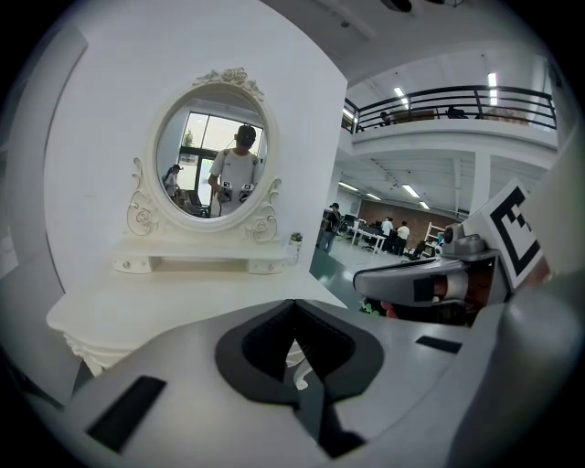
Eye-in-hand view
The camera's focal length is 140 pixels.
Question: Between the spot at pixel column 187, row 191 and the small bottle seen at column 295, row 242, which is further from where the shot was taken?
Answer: The small bottle seen at column 295, row 242 is deeper.

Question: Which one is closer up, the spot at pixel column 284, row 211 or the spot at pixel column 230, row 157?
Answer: That would be the spot at pixel column 230, row 157.

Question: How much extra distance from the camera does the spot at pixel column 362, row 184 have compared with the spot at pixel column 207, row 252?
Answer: Close to 407.5 cm.

